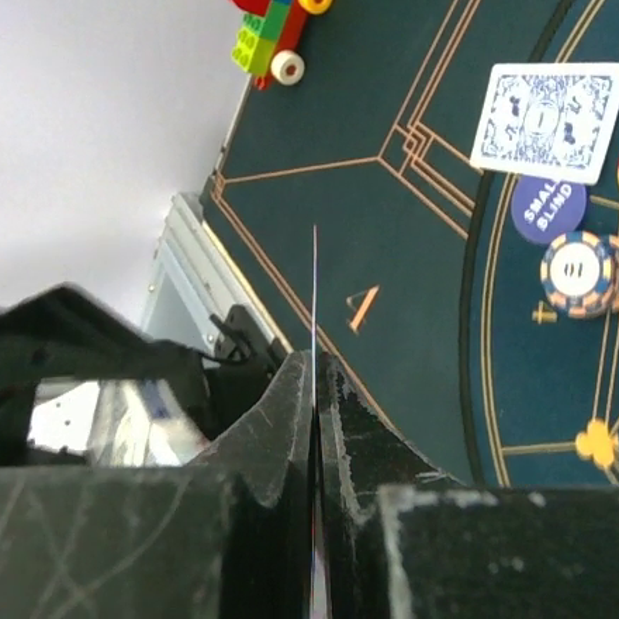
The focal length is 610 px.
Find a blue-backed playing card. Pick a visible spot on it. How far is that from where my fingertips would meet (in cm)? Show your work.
Where the fingertips would meet: pixel (314, 398), depth ≈ 14.8 cm
Blue-backed playing card: pixel (553, 101), depth ≈ 34.9 cm
Forward = object depth − fingertip depth = 34.9 − 14.8 = 20.1 cm
Right of the fingertips ≈ 13.5 cm
Down from the fingertips ≈ -13.4 cm
Total distance = √(forward² + right² + down²) = √(20.1² + 13.5² + (-13.4)²) = 27.7 cm
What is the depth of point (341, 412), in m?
0.101
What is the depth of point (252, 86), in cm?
61.0
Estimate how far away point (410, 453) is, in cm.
8.5
